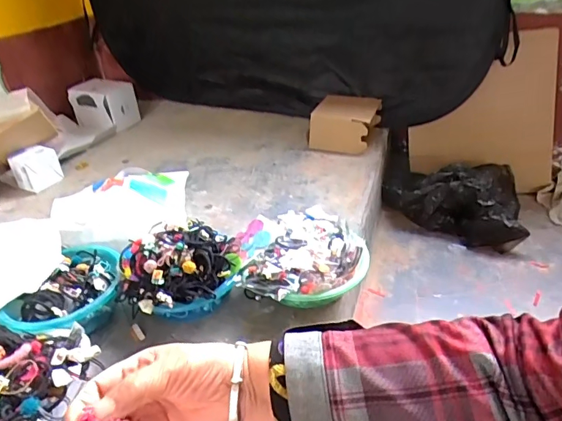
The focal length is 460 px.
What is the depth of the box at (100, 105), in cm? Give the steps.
Endpoints: (70, 104), (138, 104)
True span ≈ 26.1 cm
Span in the image = 138 - 70 = 68 px
Distance from the camera = focal length × true span / span in the image = 460 × 26.1 / 68 = 176.6 cm
